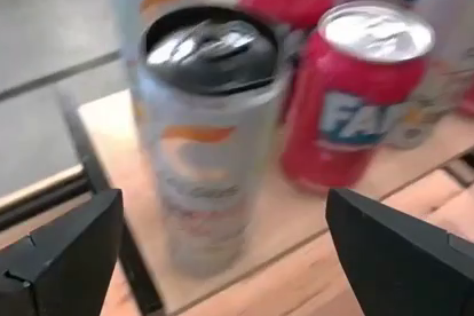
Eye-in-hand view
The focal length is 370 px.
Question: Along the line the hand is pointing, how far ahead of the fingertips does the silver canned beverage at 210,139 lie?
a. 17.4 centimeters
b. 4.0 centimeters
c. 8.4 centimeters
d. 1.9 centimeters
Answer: b. 4.0 centimeters

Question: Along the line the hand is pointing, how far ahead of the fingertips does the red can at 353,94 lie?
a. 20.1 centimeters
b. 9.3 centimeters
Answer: b. 9.3 centimeters

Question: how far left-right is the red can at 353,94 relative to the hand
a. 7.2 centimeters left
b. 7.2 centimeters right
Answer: b. 7.2 centimeters right

